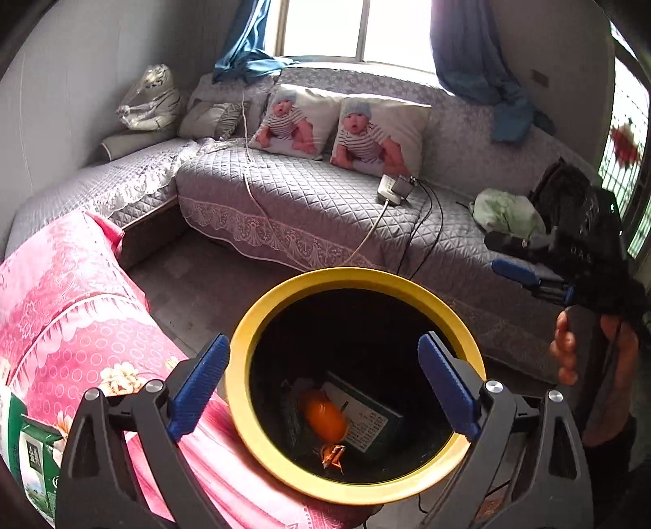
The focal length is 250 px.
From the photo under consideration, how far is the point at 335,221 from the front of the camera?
2.162 ft

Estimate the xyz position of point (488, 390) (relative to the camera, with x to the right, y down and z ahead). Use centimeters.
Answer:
(5.6, 4.3, 6.5)

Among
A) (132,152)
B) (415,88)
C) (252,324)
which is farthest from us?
(132,152)

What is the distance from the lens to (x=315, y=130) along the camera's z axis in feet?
3.29

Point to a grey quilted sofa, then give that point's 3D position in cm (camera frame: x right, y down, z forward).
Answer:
(304, 203), at (-6.1, -17.3, 69.0)

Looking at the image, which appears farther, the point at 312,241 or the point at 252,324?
the point at 312,241

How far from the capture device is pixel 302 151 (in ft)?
3.33

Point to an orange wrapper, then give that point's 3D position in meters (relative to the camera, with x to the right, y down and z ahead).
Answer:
[331,454], at (0.007, 0.244, 0.254)

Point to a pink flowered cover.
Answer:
(81, 317)

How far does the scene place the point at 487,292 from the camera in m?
0.57

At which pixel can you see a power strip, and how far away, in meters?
[392,189], 0.754 meters

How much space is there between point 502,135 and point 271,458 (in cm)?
124.5

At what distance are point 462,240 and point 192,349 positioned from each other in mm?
909

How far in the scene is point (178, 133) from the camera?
1385mm

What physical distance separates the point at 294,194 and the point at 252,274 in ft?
1.51

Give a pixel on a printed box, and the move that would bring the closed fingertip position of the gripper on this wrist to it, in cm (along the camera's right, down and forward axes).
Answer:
(365, 418), offset (5.9, 19.5, 18.8)

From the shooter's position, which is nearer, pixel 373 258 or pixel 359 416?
pixel 359 416

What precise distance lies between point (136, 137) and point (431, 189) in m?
1.76

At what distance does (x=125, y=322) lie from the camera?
0.21 meters

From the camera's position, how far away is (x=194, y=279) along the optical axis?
0.98 meters

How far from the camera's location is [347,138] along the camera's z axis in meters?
0.95

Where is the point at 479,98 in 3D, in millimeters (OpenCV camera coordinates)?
(709, -767, 802)
